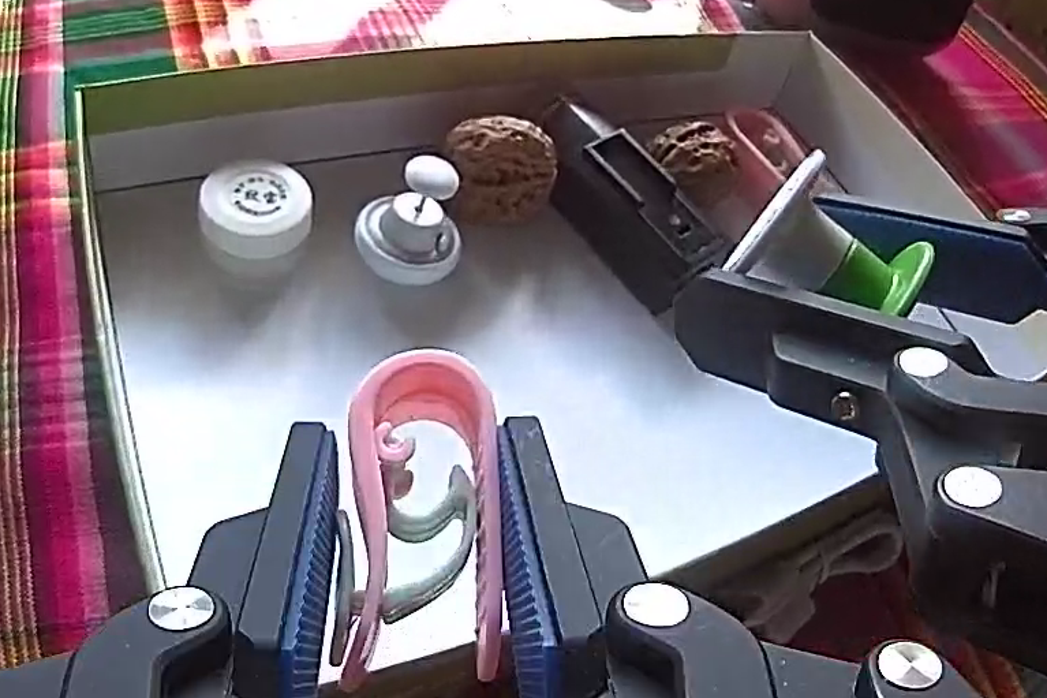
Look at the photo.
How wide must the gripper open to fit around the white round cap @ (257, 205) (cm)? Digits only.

2.6

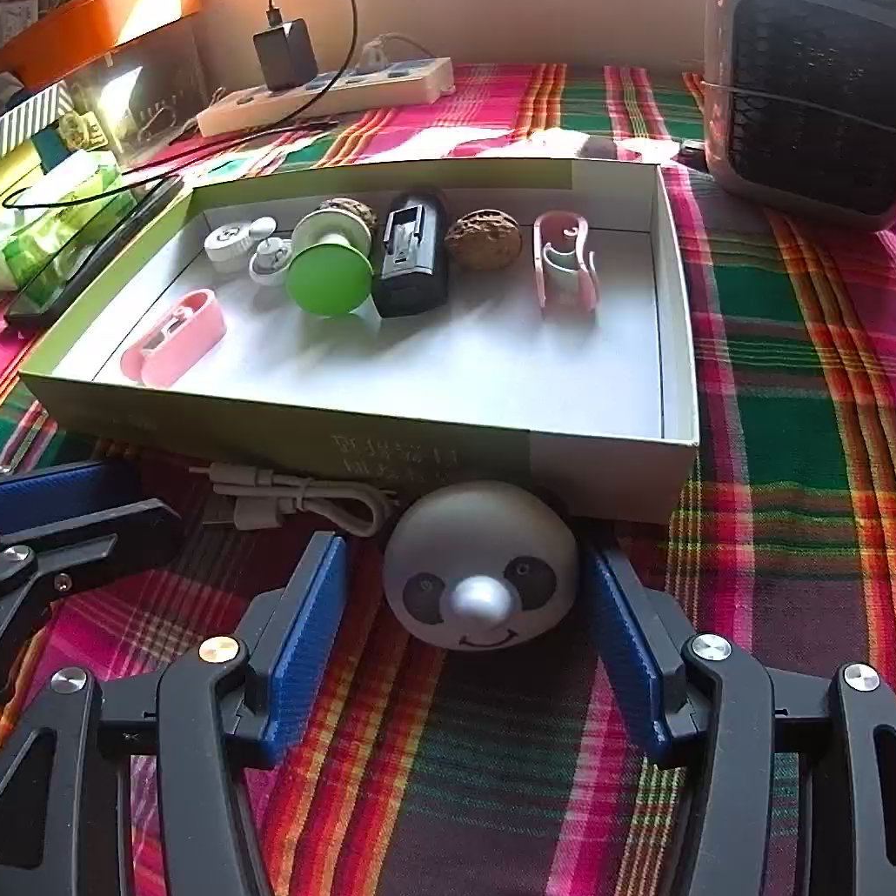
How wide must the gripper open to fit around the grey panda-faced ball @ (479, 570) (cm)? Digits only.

4.4

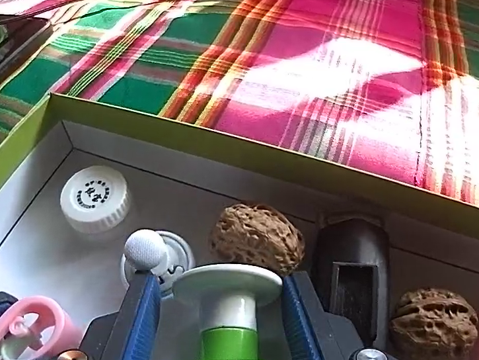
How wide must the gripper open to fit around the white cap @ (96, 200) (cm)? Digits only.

2.7

